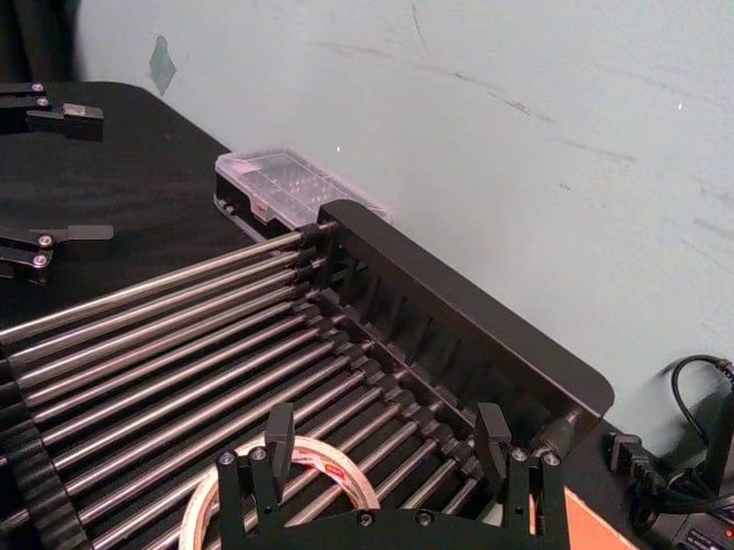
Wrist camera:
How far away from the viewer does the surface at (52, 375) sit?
Depth: 22.5 cm.
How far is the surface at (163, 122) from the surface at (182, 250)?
They're about 29.2 cm apart.
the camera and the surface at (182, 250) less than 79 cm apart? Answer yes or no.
yes
